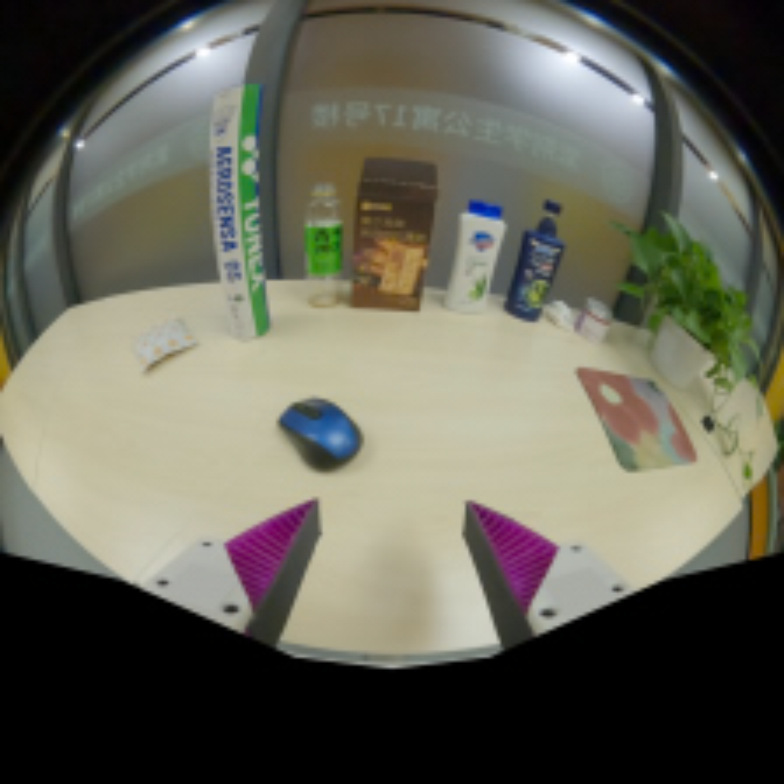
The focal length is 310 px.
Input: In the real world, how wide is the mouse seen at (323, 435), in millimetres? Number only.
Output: 53
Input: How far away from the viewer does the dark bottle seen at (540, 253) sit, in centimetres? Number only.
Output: 44.4
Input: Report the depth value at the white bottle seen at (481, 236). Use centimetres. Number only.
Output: 42.8
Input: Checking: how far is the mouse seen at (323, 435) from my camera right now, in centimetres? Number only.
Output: 27.0
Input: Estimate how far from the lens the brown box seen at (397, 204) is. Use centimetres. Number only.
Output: 38.5
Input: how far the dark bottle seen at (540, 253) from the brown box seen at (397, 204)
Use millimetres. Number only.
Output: 257
